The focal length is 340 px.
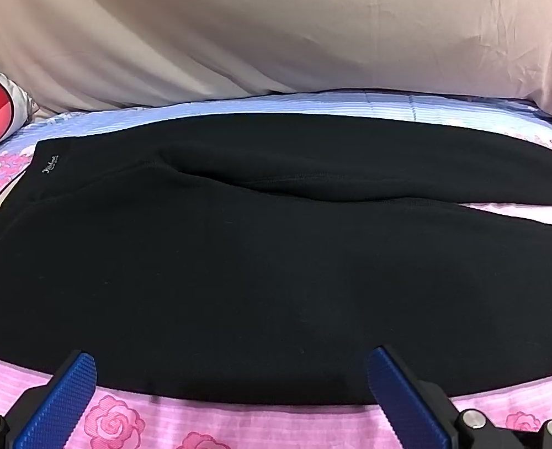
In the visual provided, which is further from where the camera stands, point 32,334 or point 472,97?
point 472,97

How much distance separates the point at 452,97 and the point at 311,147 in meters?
0.336

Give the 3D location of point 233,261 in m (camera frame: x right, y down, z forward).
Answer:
(-0.030, 0.026, 0.239)

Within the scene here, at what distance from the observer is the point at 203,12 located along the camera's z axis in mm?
368

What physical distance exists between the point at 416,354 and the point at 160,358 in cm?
15.6

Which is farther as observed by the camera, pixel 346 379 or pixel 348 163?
pixel 348 163

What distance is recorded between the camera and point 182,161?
0.991 feet

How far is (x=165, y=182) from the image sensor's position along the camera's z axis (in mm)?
292

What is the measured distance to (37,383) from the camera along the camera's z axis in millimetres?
166

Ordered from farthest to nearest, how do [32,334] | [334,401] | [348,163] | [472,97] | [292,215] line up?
[472,97], [348,163], [292,215], [32,334], [334,401]

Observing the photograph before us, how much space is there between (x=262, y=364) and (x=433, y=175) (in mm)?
240

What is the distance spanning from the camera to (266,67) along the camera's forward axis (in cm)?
44.9

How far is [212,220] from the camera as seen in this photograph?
0.269 m

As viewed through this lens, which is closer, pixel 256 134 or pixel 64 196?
pixel 64 196

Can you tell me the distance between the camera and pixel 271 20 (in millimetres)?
369

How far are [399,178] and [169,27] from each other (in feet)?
1.170

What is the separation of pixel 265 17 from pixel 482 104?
384mm

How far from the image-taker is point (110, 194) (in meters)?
0.288

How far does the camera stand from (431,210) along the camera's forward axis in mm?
277

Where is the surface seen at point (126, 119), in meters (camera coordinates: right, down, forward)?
(-0.241, -0.178, 0.502)

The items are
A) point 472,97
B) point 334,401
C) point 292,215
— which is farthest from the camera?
point 472,97

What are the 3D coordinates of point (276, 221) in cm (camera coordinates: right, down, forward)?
(0.0, -0.2, 26.9)

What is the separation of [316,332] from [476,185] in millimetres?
234
